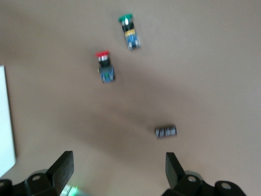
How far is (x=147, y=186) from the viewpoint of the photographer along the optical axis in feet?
1.860

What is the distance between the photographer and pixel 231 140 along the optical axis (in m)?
0.482

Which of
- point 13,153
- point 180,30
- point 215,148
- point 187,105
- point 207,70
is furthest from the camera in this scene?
point 13,153

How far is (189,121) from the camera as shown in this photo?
47.4cm

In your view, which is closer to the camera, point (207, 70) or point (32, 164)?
point (207, 70)

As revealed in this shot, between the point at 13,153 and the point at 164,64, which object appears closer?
the point at 164,64

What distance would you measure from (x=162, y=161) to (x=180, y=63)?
0.323 meters

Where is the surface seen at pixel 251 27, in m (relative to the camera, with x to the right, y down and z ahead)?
(0.292, -0.174, 0.382)

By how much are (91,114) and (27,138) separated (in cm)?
25.6

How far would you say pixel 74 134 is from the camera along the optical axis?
52.3cm

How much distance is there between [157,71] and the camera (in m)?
0.435

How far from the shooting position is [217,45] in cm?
40.1

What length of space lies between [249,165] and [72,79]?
2.030 ft

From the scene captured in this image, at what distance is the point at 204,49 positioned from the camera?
407 mm

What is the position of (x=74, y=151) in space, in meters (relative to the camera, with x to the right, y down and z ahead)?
(-0.197, 0.184, 0.546)

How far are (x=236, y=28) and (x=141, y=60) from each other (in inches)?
9.61

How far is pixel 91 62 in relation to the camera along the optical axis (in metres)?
0.442
